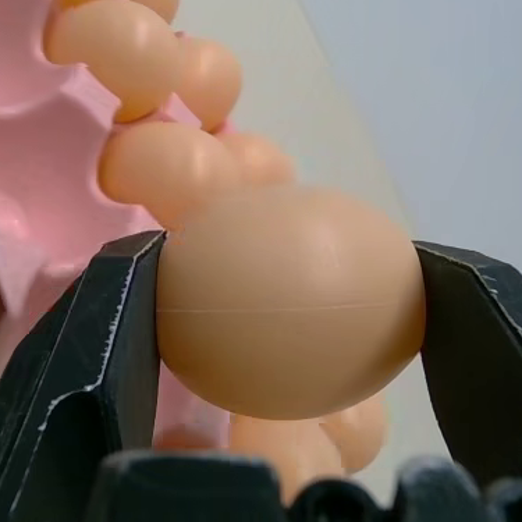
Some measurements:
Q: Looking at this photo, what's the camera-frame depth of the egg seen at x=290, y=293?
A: Maybe 3.3 in.
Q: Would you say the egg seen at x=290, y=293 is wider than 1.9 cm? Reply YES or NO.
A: YES.
